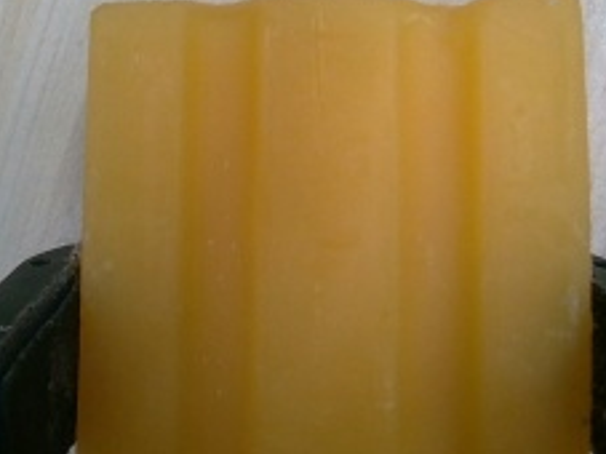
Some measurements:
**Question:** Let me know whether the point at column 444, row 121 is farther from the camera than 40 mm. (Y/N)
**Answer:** Y

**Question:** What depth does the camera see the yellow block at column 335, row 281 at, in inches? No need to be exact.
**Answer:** 3 in

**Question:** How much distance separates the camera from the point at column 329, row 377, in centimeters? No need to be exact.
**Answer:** 7 cm

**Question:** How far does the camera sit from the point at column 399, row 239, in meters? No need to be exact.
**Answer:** 0.07 m

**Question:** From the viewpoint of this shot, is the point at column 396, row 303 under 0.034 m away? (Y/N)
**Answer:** N

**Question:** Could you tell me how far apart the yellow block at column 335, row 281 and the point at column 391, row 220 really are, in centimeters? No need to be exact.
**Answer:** 1 cm

